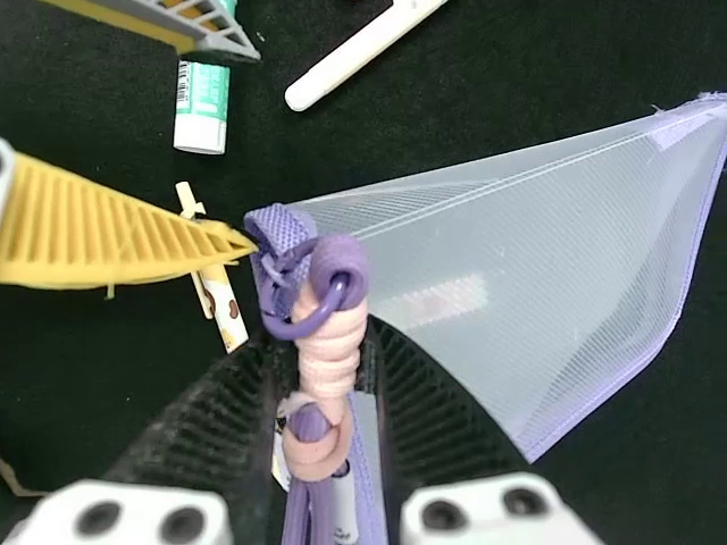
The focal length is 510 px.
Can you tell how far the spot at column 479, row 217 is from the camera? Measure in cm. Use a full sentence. From where the picture was taken, the spot at column 479, row 217 is about 24.1cm away.
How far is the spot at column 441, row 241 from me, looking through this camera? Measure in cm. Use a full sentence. From the viewpoint of this photo, the spot at column 441, row 241 is 23.8cm away.
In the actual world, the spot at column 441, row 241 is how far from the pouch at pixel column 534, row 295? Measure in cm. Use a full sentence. The spot at column 441, row 241 and the pouch at pixel column 534, row 295 sit about 5.6cm from each other.
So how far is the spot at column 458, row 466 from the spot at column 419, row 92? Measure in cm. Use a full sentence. The distance separating the spot at column 458, row 466 and the spot at column 419, row 92 is roughly 19.4cm.
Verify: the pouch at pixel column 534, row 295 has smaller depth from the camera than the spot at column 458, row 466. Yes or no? No
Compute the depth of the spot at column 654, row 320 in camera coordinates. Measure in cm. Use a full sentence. The spot at column 654, row 320 has a depth from the camera of 27.5cm.
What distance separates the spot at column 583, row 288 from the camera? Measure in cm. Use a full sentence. The spot at column 583, row 288 sits 25.7cm from the camera.
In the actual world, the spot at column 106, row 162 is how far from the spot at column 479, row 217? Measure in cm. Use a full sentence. The spot at column 106, row 162 and the spot at column 479, row 217 are 16.7cm apart.
